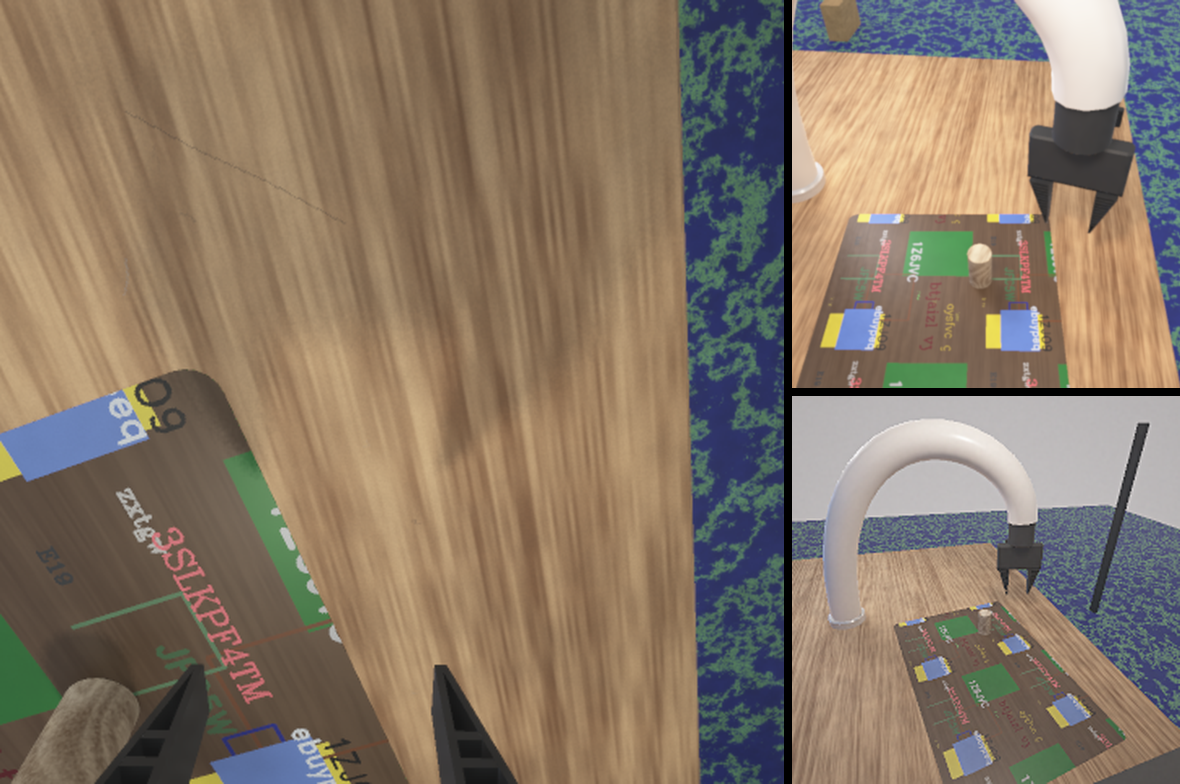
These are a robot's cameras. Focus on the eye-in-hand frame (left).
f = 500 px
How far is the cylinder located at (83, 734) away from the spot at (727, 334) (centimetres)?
129.0 centimetres

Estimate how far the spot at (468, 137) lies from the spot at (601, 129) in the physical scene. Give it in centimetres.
3.8 centimetres

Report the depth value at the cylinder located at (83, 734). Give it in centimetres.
17.5 centimetres

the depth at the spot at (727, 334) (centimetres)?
112.7 centimetres

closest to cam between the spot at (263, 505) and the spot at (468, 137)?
the spot at (468, 137)

